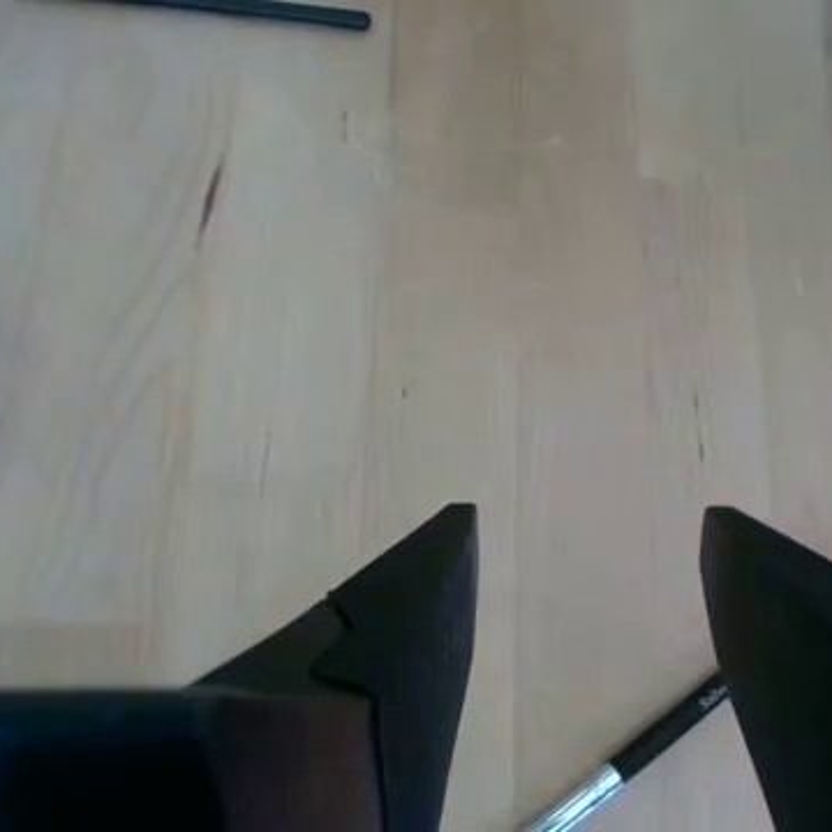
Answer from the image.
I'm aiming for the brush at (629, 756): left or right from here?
That's right.
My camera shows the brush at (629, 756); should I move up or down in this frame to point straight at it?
Looks like down.
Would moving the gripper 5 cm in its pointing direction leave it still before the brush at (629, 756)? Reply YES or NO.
YES
